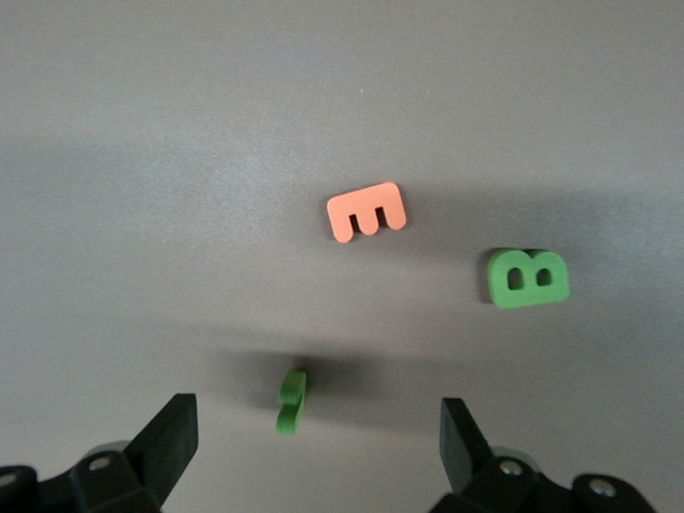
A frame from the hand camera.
Sideways move to line up with the small green letter @ (x=290, y=402), please. (in centimetres) Answer: 1.3 to the left
Estimate how much forward motion is left before the fingertips draw even with the small green letter @ (x=290, y=402). (in centimetres) Leave out the unit. Answer: 1.3
